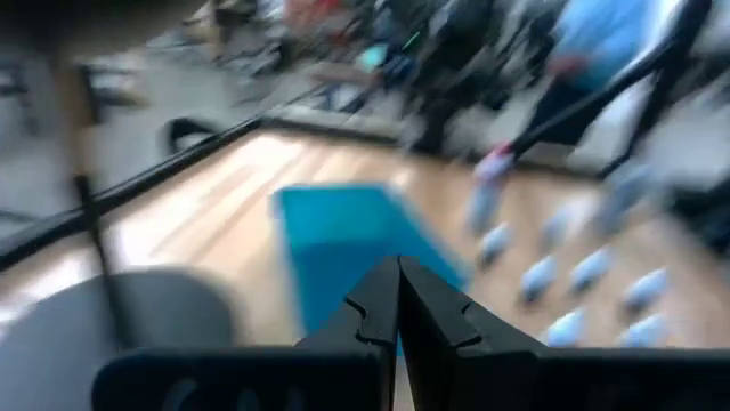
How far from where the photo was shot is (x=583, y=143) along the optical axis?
2.749ft

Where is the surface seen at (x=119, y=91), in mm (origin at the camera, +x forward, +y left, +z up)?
(3563, 2424, 1138)

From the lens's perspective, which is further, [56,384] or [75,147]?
[56,384]

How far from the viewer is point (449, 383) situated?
0.202 ft

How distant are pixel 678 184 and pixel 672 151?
6.84 inches

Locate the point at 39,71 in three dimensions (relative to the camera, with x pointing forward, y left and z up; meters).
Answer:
(0.156, 0.141, 0.059)

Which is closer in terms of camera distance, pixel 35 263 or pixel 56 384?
pixel 56 384

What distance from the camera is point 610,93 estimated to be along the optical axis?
2.153 ft

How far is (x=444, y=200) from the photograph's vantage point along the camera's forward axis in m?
0.583

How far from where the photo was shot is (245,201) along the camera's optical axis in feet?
1.657

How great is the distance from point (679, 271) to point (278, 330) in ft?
1.636

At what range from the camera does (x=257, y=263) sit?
386 millimetres

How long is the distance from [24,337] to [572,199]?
2.369ft

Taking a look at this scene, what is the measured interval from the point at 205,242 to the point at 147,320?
14.7 cm

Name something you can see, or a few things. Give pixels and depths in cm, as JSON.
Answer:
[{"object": "tray", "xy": [331, 228], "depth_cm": 42.2}]

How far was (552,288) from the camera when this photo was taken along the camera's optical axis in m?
0.405

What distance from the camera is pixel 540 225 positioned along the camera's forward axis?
1.775 ft

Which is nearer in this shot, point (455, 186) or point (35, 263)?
point (35, 263)
